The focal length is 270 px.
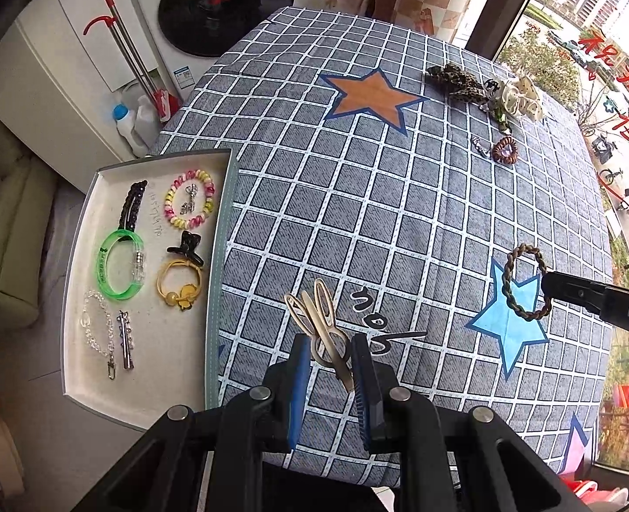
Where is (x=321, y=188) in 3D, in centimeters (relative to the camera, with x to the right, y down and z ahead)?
(0.8, -7.4, 29.1)

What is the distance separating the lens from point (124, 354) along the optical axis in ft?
0.742

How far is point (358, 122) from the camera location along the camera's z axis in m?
0.321

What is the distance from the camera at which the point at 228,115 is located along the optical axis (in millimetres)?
333

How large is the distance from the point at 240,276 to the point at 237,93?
282 millimetres

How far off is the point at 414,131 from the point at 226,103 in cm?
26.9

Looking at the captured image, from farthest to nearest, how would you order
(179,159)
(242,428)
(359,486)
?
1. (179,159)
2. (359,486)
3. (242,428)

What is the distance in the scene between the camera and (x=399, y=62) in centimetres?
37.2

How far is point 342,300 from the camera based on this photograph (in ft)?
0.841

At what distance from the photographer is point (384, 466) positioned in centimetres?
20.6

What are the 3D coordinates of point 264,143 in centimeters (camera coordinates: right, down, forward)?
(-6.3, -13.9, 31.0)

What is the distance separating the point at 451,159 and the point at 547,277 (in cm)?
21.1

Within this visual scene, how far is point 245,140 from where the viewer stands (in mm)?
315

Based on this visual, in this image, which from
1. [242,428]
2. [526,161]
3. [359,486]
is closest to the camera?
[242,428]

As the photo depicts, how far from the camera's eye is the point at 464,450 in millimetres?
55

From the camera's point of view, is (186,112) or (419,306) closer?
(419,306)

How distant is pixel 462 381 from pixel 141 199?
427mm

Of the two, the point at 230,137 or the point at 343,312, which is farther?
the point at 230,137

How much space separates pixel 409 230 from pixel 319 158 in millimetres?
132

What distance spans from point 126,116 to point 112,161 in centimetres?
19.6

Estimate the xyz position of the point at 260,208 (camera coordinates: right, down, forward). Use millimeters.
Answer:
(-58, -51, 284)

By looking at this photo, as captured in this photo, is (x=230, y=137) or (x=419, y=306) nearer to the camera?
(x=419, y=306)

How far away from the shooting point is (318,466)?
0.207 meters
